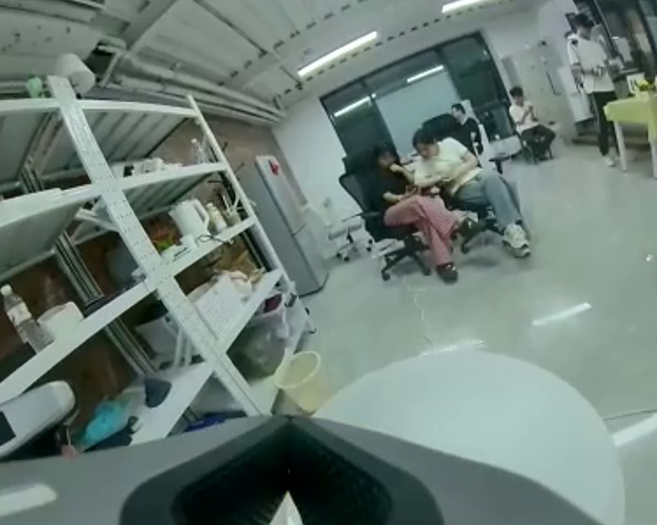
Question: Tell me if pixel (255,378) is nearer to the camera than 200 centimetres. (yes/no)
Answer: yes

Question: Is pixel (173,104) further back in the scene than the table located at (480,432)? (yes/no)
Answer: yes

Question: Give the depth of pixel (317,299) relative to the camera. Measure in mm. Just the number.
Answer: 2522

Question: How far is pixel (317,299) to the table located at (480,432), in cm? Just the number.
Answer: 224.8

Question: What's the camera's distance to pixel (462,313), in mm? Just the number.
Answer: 1472

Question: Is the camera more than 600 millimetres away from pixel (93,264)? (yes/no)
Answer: yes

